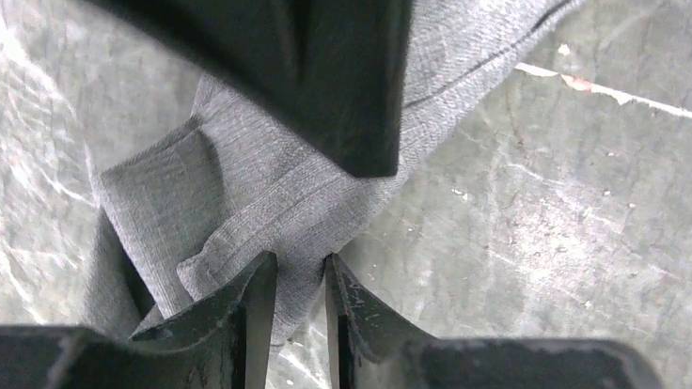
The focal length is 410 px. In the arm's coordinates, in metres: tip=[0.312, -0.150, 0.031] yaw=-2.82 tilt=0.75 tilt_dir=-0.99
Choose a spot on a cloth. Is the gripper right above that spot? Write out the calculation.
Cloth: pixel (229, 193)
Going straight down, the gripper lands at: (304, 254)
Error right in the image ≈ -0.032 m
Error up in the image ≈ 0.022 m
Image right, in the arm's axes = (cos(yaw), sin(yaw)) = (cos(-2.82), sin(-2.82)) = (-0.949, -0.316)
Image up, in the arm's axes = (-sin(yaw), cos(yaw)) = (0.316, -0.949)
Move = error right × image right + error up × image up = -0.032 × (-0.949, -0.316) + 0.022 × (0.316, -0.949) = (0.037, -0.011) m
Goal = tip + move = (0.312, -0.150) + (0.037, -0.011) = (0.349, -0.161) m
Length of the move = √(0.037² + (-0.011)²) = 0.039 m
Lined up (within 0.02 m)? 0.039 ≥ 0.02, so no
